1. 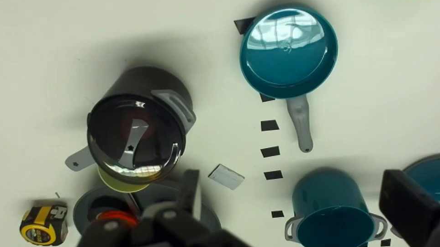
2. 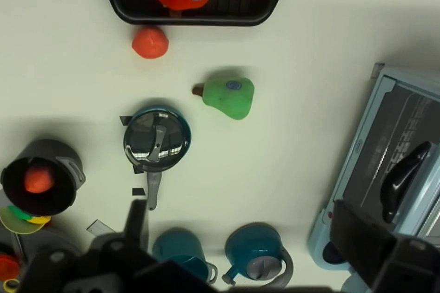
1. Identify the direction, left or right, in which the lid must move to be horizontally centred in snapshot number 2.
right
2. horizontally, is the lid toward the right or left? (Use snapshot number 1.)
left
